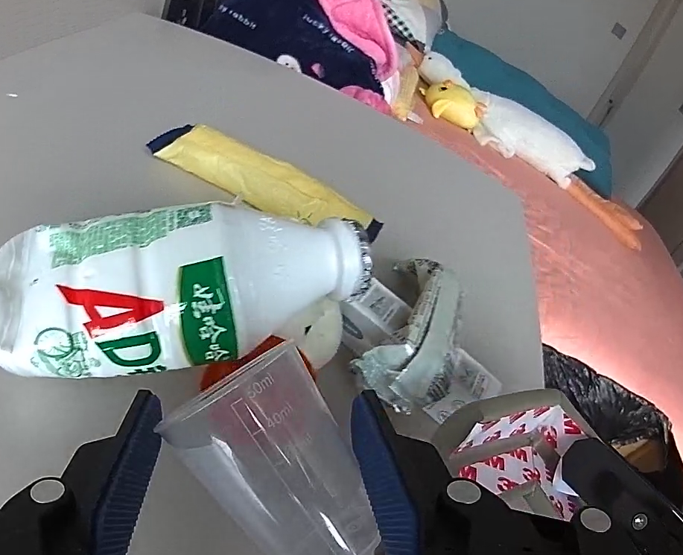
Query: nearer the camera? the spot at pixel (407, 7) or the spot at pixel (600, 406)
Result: The spot at pixel (600, 406)
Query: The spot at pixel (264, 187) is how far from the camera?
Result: Around 10.3 inches
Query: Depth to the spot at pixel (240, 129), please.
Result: Around 13.0 inches
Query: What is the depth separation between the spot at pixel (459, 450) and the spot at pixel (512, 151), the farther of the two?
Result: Around 56.2 inches
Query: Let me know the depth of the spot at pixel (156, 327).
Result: Around 5.4 inches
